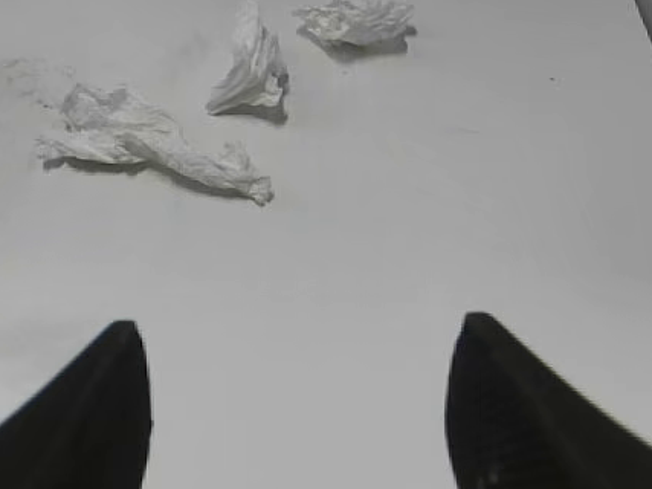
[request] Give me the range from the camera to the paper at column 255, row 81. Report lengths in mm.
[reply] 447
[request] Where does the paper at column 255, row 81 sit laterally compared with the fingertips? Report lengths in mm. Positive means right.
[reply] -23
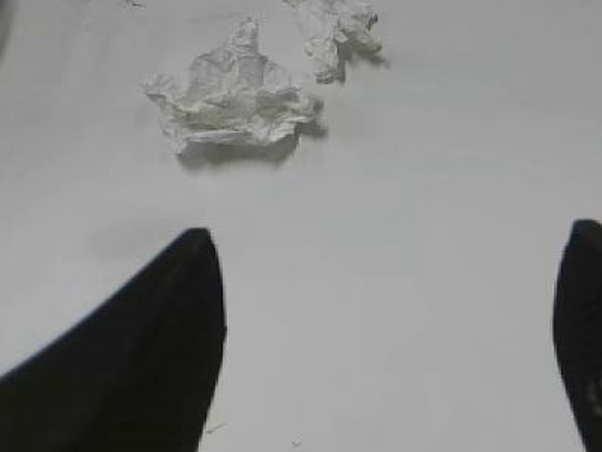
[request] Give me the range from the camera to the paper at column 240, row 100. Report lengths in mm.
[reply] 385
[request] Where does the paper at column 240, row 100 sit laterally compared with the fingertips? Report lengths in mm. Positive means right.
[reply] -76
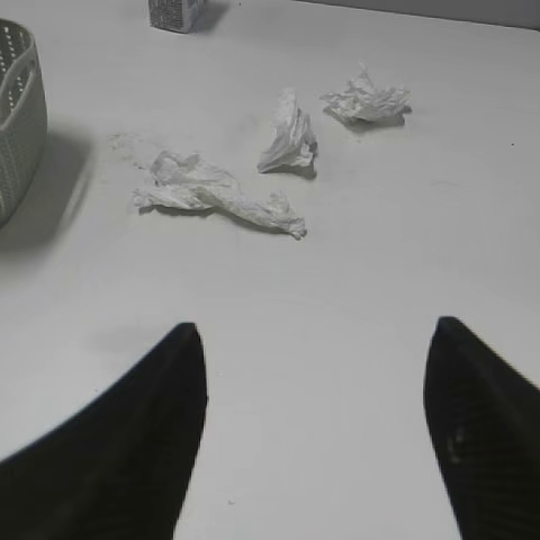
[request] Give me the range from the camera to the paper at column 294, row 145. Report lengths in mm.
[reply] 451
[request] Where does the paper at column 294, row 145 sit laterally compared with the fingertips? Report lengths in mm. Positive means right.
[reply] -15
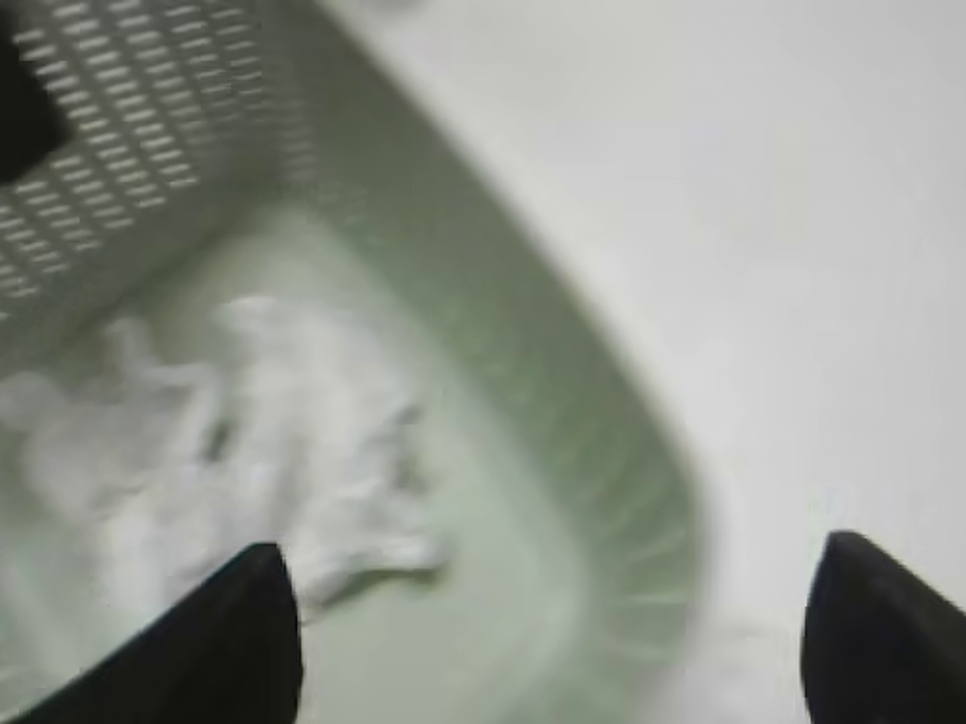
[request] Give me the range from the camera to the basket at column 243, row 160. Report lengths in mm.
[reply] 349
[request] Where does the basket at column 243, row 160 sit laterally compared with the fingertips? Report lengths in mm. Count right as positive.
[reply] -113
